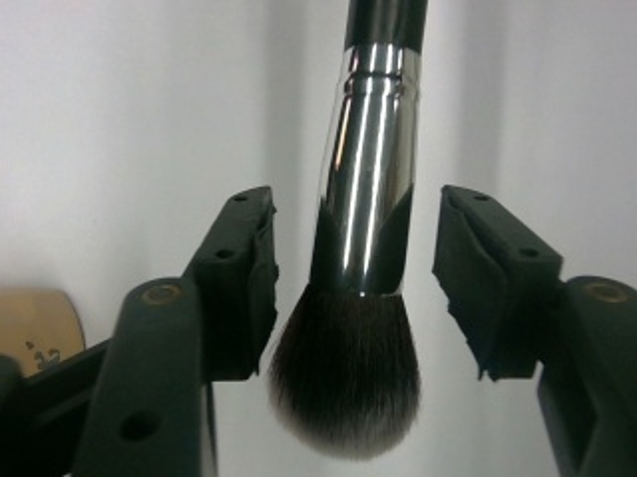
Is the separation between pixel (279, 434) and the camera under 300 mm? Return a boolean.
True
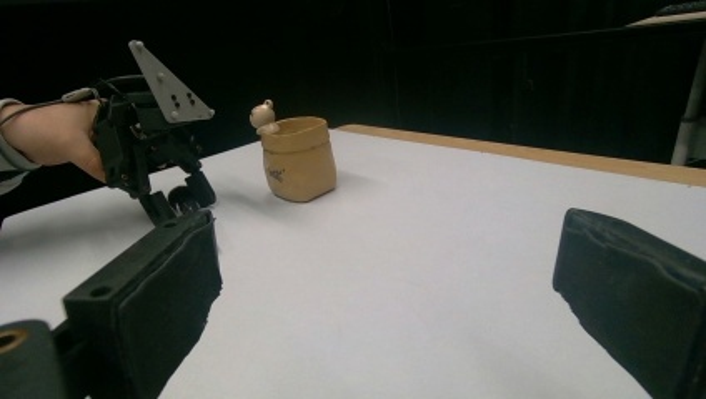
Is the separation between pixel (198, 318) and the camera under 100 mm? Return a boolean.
True
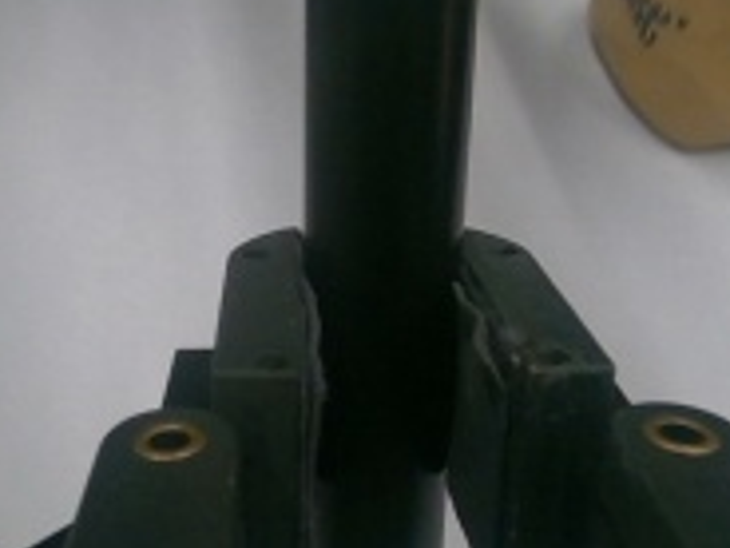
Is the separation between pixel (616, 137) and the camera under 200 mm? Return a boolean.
False
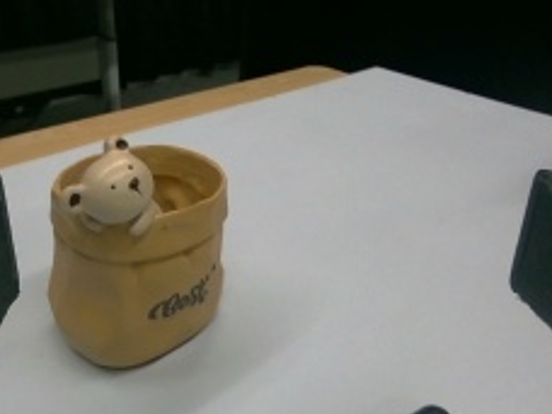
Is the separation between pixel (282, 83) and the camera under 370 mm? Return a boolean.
False
